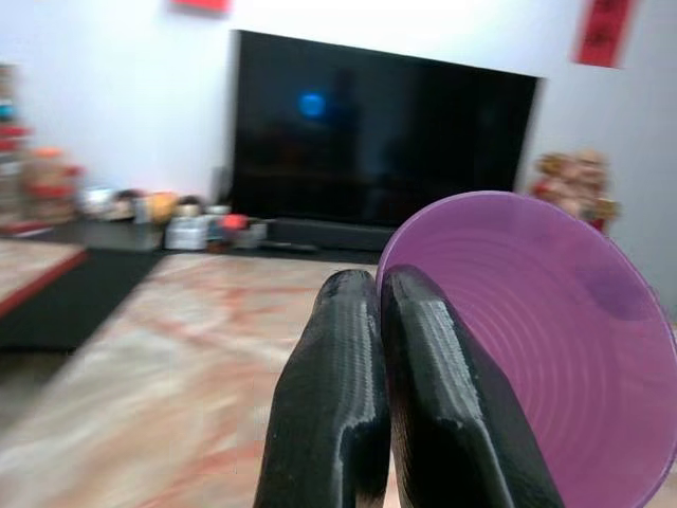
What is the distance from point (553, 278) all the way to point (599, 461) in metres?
0.048

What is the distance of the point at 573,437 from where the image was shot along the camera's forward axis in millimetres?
112

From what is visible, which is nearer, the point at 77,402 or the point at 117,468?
the point at 117,468

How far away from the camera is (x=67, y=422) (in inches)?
13.83

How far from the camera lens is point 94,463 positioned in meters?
0.316

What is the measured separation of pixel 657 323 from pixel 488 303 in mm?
44

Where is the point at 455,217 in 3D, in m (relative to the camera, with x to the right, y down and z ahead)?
(0.032, -0.010, 0.121)

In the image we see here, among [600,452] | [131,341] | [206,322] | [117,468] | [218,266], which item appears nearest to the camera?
[600,452]

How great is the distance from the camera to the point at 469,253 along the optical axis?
0.130 m

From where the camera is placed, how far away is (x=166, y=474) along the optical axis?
31.4cm

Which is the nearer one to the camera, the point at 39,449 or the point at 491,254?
the point at 491,254

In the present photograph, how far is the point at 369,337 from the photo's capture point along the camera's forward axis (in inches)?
2.61

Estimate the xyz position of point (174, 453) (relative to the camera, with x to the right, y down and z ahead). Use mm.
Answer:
(-131, 156, 334)

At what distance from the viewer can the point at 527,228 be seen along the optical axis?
0.400 feet

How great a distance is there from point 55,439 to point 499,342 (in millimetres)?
355

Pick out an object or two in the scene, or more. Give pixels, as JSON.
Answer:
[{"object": "dark television", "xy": [370, 147]}]

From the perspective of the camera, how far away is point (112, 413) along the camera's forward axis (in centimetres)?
36.9

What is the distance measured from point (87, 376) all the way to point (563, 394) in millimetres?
433
